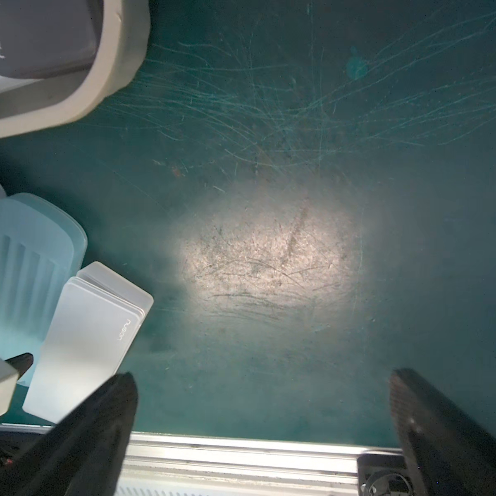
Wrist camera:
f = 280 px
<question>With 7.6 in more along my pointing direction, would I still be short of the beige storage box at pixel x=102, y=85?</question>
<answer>no</answer>
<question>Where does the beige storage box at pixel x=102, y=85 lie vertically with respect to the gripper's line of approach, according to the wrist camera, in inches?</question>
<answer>3.5 in up</answer>
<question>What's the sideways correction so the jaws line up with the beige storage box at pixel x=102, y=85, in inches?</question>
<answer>3.1 in to the left</answer>
